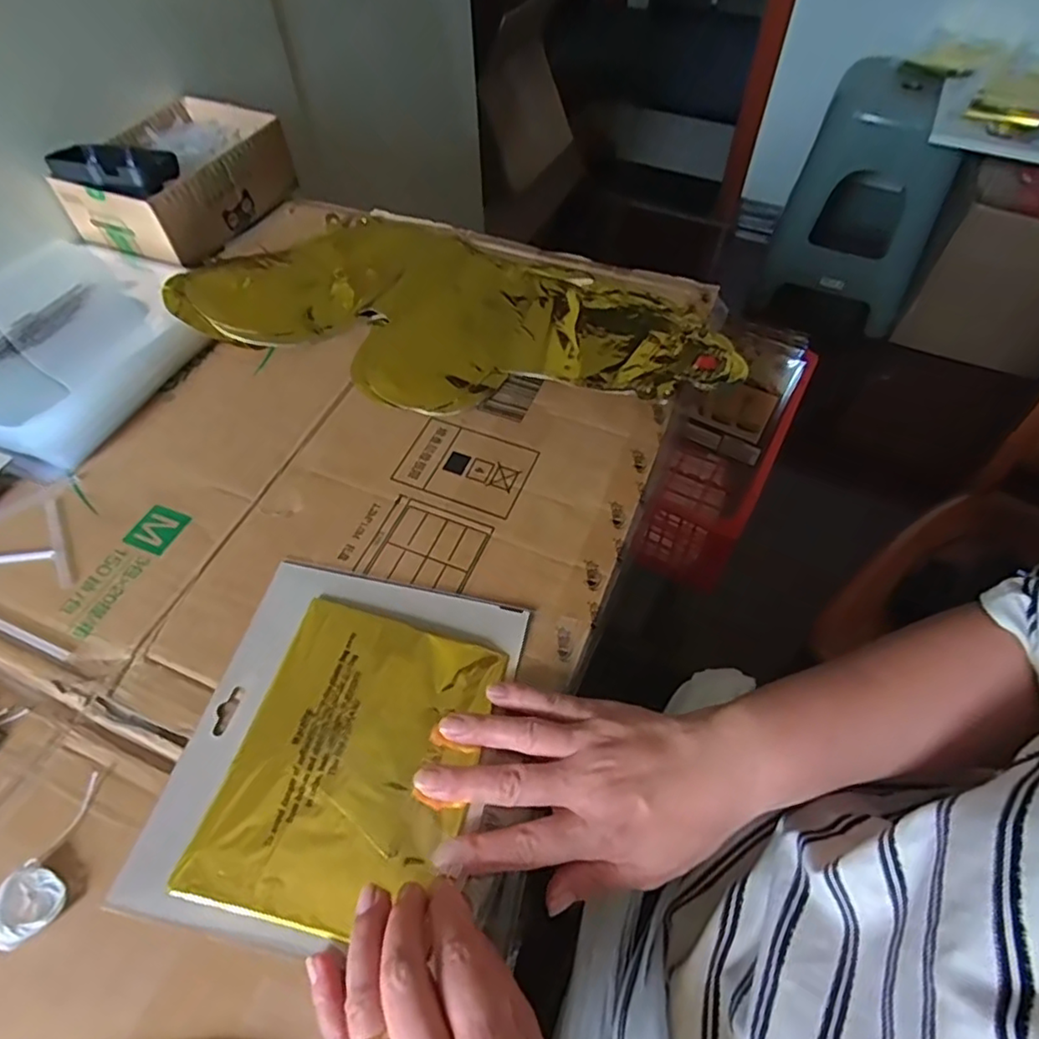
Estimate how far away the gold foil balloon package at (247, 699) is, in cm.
34.5
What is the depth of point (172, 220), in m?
0.60
